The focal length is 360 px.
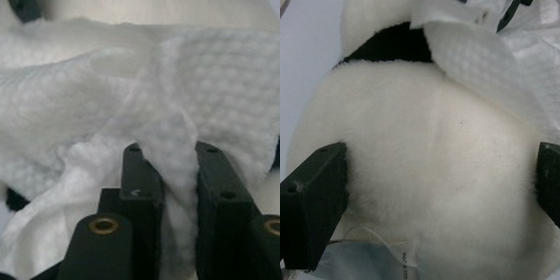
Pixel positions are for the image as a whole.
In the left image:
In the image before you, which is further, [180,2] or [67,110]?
[180,2]

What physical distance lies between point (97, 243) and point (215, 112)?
64mm

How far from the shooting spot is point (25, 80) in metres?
0.100

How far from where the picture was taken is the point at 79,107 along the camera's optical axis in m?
0.099

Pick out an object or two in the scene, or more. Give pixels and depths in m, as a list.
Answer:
- bunched wipe [74, 102]: 0.097 m

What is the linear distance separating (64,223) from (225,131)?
0.190 ft

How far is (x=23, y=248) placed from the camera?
0.304 feet

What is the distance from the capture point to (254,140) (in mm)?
117

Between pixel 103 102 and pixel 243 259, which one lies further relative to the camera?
pixel 103 102

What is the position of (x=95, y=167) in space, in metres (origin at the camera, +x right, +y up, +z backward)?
(-0.013, -0.008, -0.102)

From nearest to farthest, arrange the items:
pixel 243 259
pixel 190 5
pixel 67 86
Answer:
pixel 243 259 → pixel 67 86 → pixel 190 5

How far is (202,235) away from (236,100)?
4.8 centimetres

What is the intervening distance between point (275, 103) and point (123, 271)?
0.259 ft

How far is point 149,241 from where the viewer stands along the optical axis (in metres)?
0.076

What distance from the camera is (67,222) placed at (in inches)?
3.79

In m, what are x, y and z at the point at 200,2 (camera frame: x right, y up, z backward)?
(0.023, 0.052, -0.135)

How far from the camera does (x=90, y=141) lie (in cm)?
10.7

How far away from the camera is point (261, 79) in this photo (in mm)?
110
